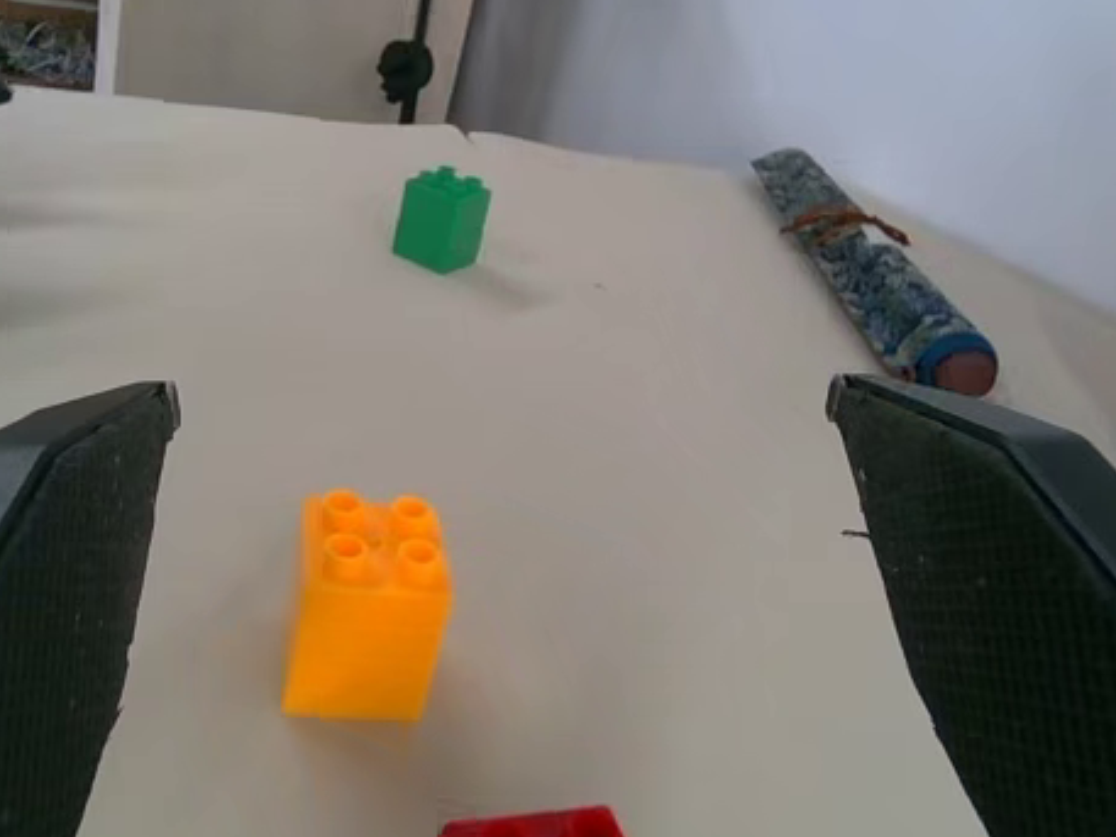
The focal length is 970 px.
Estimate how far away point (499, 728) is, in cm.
22.9
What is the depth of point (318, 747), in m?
0.214
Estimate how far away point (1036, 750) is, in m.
0.069
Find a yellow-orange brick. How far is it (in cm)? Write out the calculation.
Position in the image: (374, 599)
Opposite edges: (361, 718), (382, 507)
Span in the image = sqrt((382 - 361)**2 + (718 - 507)**2) = 212 px
Real span ~ 4.9 cm
Depth = focal length * real span / span in the image = 970 * 4.9 / 212 = 22.4 cm
